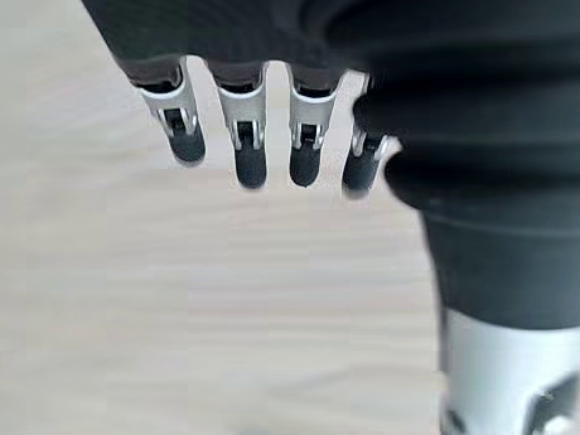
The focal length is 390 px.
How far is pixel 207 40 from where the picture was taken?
0.083m

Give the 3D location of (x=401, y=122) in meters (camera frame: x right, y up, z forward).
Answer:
(0.017, 0.014, 0.063)

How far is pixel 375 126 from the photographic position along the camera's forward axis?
69 mm

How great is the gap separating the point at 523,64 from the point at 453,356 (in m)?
0.050

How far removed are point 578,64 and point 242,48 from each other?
0.056 metres

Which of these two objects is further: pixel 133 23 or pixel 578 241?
pixel 133 23

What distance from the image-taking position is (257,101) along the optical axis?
0.150m

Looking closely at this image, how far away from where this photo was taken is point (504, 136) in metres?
0.055

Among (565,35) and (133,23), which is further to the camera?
(133,23)

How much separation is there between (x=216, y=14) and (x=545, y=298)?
7.3 cm

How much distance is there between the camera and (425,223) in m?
0.069

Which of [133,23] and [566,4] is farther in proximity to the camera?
[133,23]

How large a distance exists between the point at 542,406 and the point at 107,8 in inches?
4.17

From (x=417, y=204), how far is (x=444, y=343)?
0.030 m

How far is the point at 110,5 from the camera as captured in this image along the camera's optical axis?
7.7 centimetres

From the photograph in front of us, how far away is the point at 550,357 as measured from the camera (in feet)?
0.212

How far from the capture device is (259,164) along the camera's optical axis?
189 mm

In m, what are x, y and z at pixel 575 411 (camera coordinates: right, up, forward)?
(0.163, -0.111, 0.219)

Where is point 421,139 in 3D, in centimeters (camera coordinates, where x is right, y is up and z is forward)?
(2.0, 1.1, 6.3)

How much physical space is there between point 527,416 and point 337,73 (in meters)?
0.097

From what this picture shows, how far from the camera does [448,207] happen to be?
0.203ft
